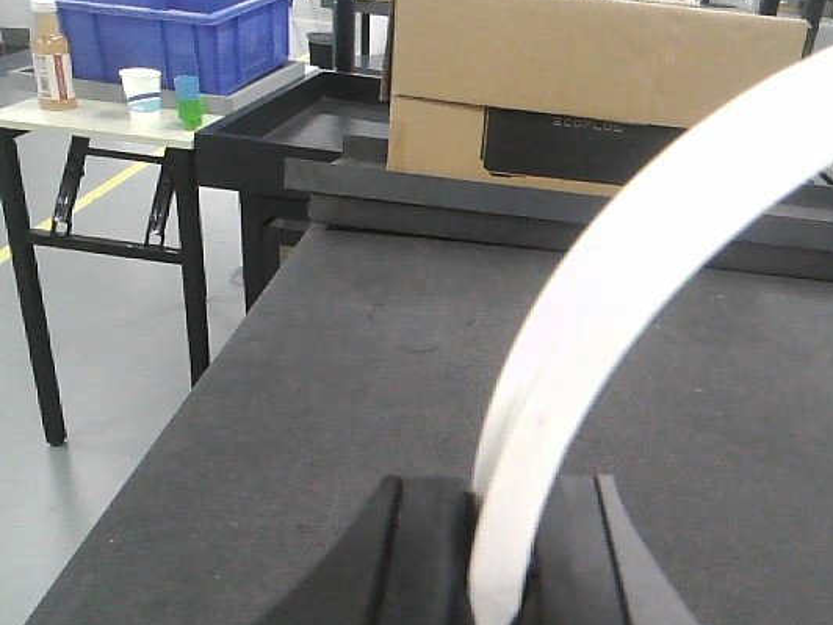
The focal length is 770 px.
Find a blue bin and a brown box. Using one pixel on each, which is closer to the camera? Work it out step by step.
Blue bin: at (213, 28), depth: about 145.7 cm
Brown box: at (611, 71), depth: about 88.8 cm
Compare the depths: 88.8 < 145.7
Closer to the camera: brown box
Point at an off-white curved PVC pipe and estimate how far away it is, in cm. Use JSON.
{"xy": [708, 185], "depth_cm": 8.7}
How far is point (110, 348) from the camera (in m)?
2.035
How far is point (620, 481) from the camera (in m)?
0.579
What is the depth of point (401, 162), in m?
0.935
